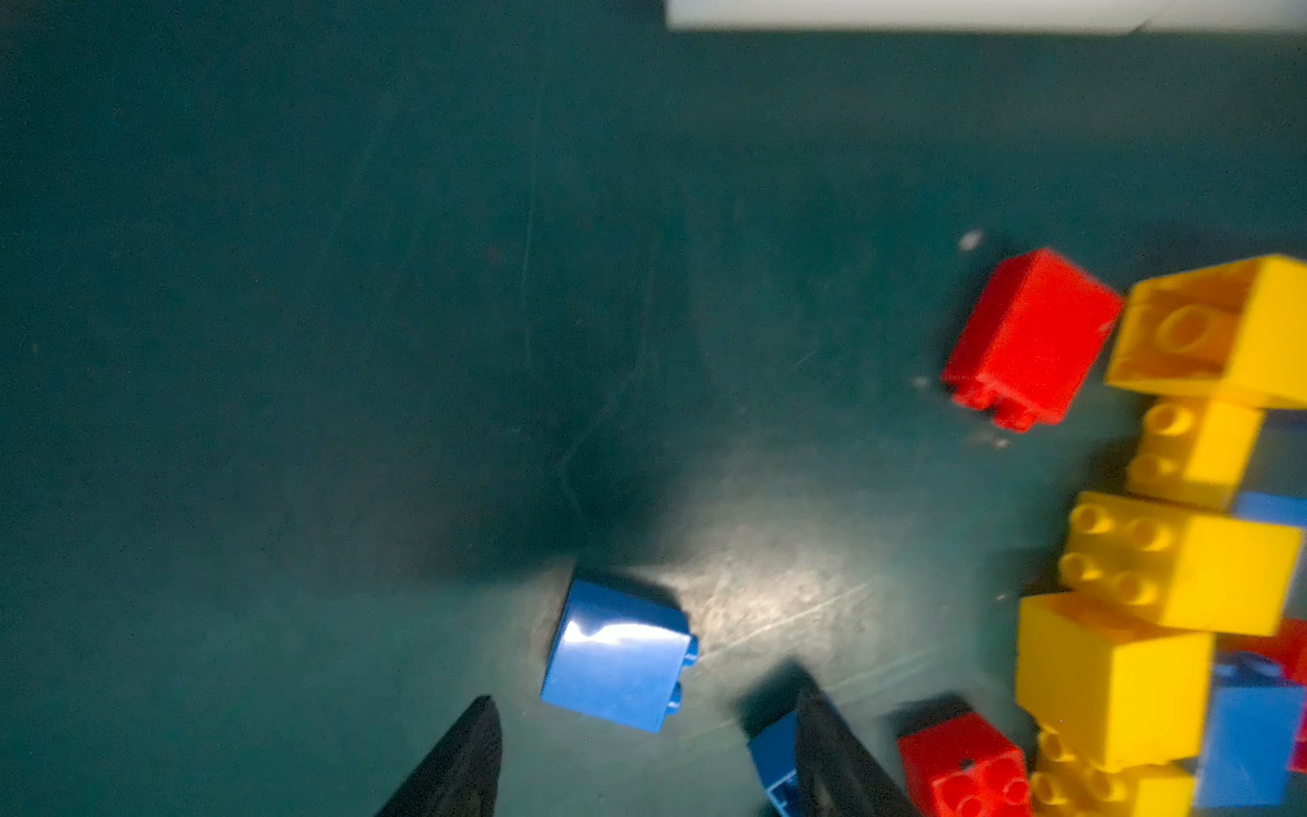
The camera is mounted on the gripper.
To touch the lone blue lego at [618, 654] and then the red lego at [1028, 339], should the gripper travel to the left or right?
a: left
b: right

b

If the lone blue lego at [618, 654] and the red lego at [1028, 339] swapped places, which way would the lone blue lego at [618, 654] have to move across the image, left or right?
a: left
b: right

b

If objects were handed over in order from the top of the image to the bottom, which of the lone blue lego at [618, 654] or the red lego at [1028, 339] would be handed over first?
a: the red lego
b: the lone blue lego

a

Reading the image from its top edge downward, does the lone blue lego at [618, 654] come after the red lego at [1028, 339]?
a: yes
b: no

a

